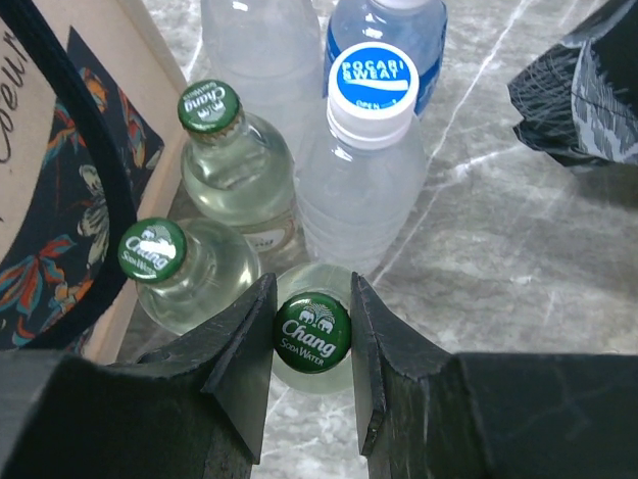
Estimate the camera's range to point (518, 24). ~383 millimetres.
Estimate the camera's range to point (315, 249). ~271 millimetres.
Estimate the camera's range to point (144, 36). ~259 millimetres.
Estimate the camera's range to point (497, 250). ~325 millimetres.
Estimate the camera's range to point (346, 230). ~191 millimetres.
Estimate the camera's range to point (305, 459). ~104 millimetres.
